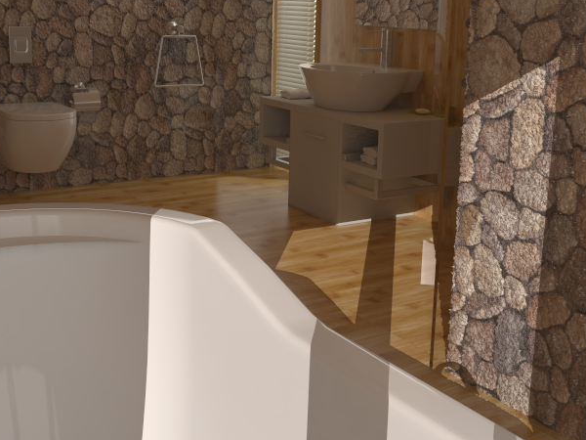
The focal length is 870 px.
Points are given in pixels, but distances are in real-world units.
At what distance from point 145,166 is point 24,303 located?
11.7 ft

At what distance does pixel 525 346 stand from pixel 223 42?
139 inches

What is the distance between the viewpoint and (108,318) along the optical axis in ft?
6.04

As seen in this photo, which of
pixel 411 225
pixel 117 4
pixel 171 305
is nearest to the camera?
pixel 171 305

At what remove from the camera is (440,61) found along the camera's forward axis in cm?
325

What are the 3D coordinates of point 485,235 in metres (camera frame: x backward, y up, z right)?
(-2.47, -0.04, 0.55)

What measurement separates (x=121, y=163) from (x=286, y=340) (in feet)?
13.0

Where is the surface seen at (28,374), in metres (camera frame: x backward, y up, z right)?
(-1.83, -0.32, -0.55)

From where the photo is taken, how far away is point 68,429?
6.03 ft

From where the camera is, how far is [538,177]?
228 cm

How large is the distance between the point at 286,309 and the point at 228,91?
4145 millimetres

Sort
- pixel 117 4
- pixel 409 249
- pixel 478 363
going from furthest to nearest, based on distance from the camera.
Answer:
pixel 117 4
pixel 409 249
pixel 478 363

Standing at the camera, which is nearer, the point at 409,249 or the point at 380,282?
the point at 380,282

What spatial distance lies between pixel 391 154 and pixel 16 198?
7.01 ft

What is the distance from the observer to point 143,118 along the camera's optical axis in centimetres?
525

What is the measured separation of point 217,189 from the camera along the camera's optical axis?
16.9ft

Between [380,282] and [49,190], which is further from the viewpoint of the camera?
[49,190]

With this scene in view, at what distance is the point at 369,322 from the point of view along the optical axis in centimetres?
314

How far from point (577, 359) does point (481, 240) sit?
0.43m

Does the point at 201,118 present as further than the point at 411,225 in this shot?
Yes

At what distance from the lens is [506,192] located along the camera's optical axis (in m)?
2.38

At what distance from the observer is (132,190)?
16.7 feet

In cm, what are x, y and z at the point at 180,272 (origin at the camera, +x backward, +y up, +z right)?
(-174, -10, -23)
